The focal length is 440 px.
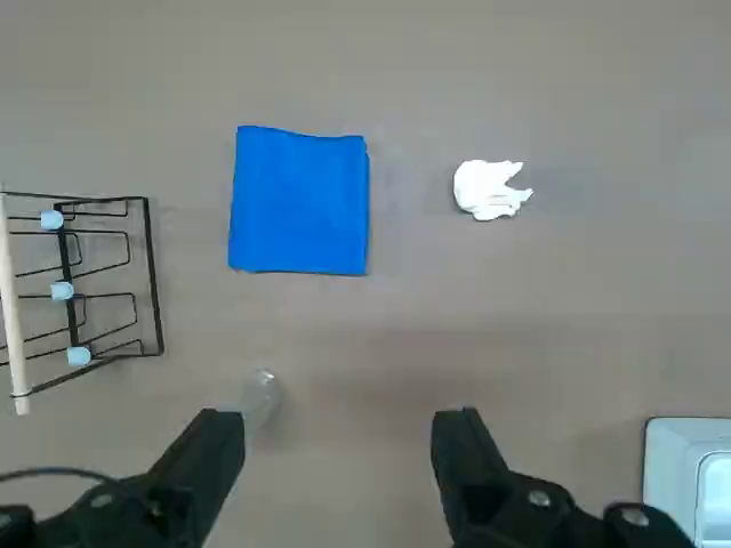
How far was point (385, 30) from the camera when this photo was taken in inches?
23.13

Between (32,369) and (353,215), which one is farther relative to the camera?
(32,369)

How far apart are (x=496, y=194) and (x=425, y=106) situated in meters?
0.152

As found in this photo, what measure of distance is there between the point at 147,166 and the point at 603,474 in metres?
0.783

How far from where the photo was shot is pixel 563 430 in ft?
2.047

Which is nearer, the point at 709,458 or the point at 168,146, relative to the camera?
the point at 709,458

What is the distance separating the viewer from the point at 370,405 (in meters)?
0.634

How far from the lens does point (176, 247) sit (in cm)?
62.8

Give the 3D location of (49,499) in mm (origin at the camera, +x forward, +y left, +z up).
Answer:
(672, 489, -339)

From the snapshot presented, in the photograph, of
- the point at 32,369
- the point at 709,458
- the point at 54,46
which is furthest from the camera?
the point at 32,369

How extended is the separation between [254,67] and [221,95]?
0.059 meters

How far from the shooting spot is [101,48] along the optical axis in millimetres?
607

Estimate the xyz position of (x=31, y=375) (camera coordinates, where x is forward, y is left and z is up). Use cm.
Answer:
(65.5, 50.5, -14.4)

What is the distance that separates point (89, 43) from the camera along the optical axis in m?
0.608

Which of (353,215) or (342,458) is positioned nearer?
(353,215)

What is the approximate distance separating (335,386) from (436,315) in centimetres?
17.7

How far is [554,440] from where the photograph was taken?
626 mm

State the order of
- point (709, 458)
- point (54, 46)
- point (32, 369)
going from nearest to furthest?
point (709, 458)
point (54, 46)
point (32, 369)

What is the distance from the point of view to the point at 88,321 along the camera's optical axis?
2.111 ft

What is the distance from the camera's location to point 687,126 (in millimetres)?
580

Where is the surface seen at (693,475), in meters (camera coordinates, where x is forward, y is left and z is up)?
(0.515, -0.382, -0.232)

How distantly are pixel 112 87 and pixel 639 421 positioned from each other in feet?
2.874

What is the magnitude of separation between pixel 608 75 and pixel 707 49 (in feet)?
0.417
